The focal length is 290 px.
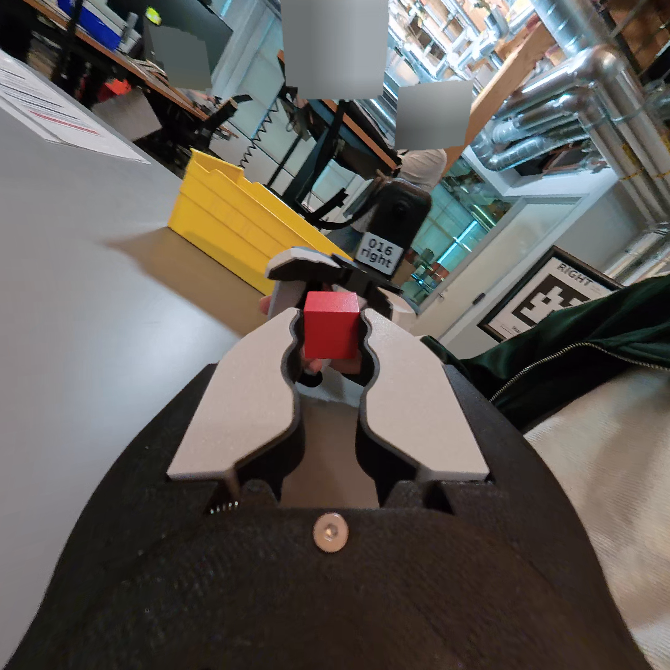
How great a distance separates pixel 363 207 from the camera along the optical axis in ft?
5.69

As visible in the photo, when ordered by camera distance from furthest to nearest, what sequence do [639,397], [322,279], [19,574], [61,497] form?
[639,397]
[322,279]
[61,497]
[19,574]

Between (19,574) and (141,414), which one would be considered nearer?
(19,574)

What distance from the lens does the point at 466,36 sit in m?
3.06

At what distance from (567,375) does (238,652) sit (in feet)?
1.16

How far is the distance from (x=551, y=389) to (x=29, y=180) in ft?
1.77

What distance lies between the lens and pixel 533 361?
34.7 centimetres

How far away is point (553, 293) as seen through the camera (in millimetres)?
856

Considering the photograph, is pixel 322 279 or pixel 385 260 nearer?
pixel 322 279

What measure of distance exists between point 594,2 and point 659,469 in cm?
343.4

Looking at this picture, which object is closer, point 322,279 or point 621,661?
point 621,661

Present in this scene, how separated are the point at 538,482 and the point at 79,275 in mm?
296

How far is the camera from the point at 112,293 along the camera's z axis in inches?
9.09

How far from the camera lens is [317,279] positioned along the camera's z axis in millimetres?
210

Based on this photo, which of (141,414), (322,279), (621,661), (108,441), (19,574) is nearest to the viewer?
(621,661)

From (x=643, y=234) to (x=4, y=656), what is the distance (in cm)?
378.0

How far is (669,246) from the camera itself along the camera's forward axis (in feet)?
7.43

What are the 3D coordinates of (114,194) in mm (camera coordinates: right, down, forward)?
(-271, -172, 358)

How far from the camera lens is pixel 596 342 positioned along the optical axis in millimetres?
258

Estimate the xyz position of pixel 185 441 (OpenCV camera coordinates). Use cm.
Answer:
(-3.6, 2.5, 7.0)

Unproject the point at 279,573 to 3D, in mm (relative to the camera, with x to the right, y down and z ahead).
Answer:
(-9, 37, 45)

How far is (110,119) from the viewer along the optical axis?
7.973ft

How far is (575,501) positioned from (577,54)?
9.496 ft
